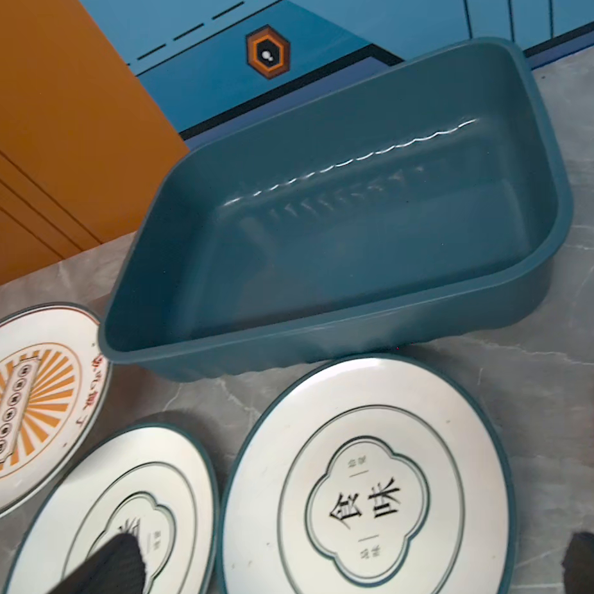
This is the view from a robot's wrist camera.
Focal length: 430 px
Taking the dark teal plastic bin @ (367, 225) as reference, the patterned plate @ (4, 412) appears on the left side in the photo.
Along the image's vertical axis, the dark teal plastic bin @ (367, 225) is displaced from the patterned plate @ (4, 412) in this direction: up.
